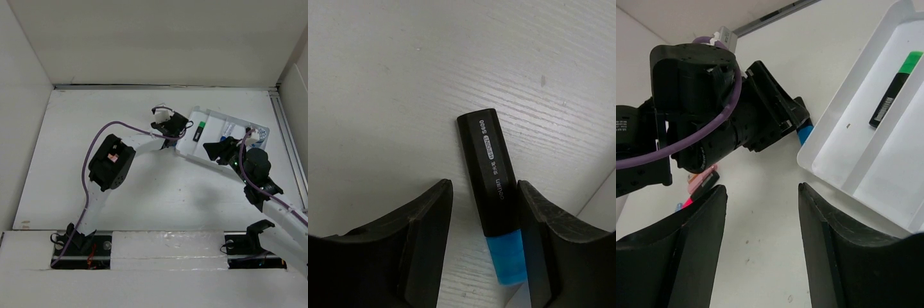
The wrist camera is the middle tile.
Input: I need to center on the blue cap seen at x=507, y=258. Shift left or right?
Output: right
